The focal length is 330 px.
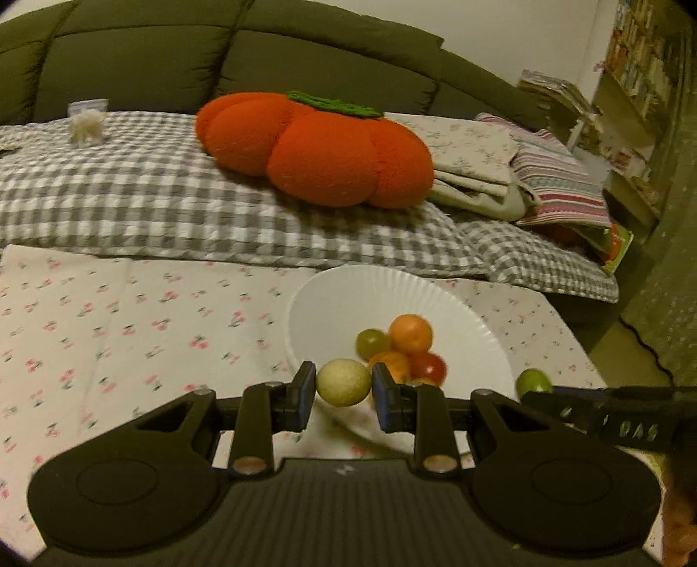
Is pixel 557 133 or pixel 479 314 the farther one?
pixel 557 133

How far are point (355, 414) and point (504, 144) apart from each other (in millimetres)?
671

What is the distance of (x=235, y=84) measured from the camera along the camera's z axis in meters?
0.674

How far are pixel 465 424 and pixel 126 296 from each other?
0.999 feet

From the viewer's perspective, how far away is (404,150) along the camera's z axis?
0.392 metres

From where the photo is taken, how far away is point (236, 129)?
32.7cm

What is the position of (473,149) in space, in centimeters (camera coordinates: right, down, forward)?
(27.7, -30.7, 60.8)

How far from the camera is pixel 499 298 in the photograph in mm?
440

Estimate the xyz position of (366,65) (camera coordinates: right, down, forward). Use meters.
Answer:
(0.060, -0.611, 0.714)

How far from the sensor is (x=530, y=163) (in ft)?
2.017

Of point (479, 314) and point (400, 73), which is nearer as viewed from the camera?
point (479, 314)

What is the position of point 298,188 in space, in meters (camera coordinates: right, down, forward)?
(-0.051, -0.117, 0.347)

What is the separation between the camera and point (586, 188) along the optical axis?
0.612 m

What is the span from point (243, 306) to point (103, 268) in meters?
0.167

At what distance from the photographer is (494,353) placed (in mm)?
298

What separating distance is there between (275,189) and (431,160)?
0.226 m

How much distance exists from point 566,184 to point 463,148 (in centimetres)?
27.5

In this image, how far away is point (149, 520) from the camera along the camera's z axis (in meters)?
0.038

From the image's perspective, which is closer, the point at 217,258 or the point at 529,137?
the point at 217,258

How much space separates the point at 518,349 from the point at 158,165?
1.704 ft

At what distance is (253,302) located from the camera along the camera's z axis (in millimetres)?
308

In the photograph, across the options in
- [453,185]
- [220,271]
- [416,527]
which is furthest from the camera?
[453,185]

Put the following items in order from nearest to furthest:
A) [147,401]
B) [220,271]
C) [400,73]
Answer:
1. [147,401]
2. [220,271]
3. [400,73]
